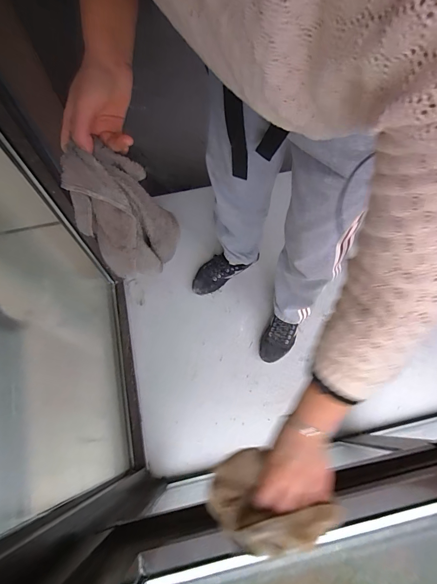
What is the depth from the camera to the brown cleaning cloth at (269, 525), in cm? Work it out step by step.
Edges: (217, 466), (314, 544)
True size parallel to the image plane ≈ 15.6 cm
Size in pixels = √((314 - 217)² + (544 - 466)²) = 124 px
Focal length ≈ 350 px
Distance from the camera = focal length · true size / size in pixels = 350 · 15.6 / 124 = 44.0 cm
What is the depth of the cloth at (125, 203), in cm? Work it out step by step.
Edges: (72, 144), (156, 272)
True size parallel to the image plane ≈ 22.5 cm
Size in pixels = √((156 - 72)² + (272 - 144)²) = 153 px
Distance from the camera = focal length · true size / size in pixels = 350 · 22.5 / 153 = 51.5 cm
